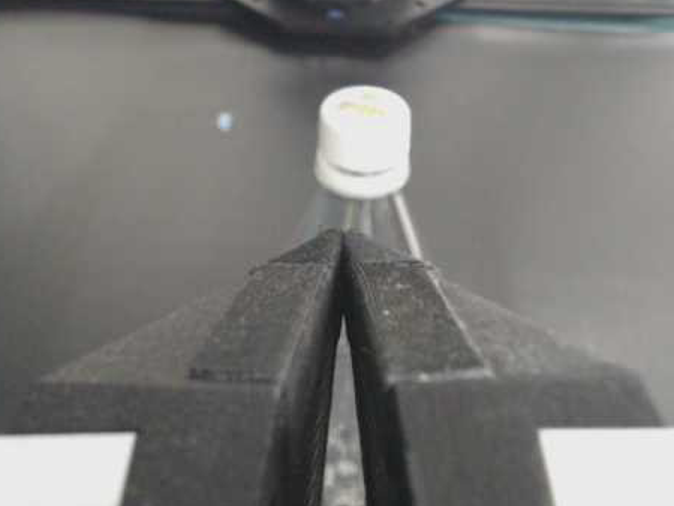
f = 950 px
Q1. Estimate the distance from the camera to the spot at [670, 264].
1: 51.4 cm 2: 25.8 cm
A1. 1

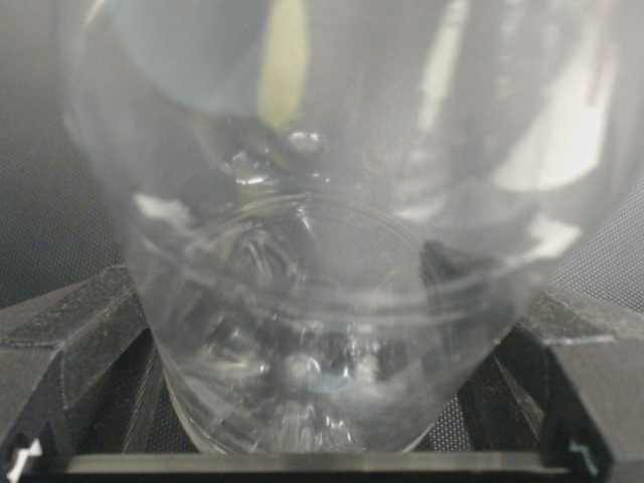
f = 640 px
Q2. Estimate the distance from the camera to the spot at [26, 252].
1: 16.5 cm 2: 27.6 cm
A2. 1

